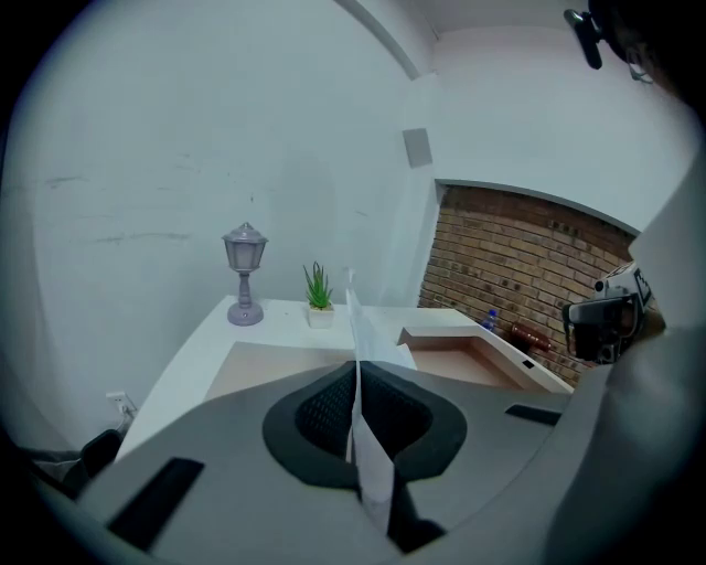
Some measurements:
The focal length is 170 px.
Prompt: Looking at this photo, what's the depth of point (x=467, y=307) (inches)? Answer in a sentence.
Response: The estimated depth of point (x=467, y=307) from the camera is 35.4 in.

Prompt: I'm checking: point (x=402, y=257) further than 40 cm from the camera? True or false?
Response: True.

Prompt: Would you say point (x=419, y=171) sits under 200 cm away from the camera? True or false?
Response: True.

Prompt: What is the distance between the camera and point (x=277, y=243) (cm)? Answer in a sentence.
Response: From where the picture was taken, point (x=277, y=243) is about 49.6 cm away.

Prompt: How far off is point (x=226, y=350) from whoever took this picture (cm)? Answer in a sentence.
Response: Point (x=226, y=350) lies at roughly 21.3 cm from the camera.

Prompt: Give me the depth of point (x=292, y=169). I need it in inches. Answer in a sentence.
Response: From the viewpoint of this photo, point (x=292, y=169) is 17.5 in away.

